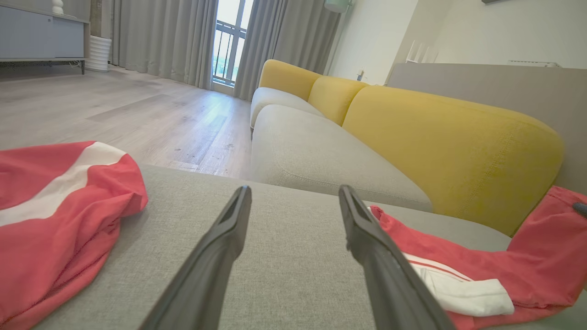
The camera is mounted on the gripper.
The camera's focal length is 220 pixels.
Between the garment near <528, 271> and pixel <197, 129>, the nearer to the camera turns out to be the garment near <528, 271>.
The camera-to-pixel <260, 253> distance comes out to 0.239m.
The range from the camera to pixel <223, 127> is 1.888m.
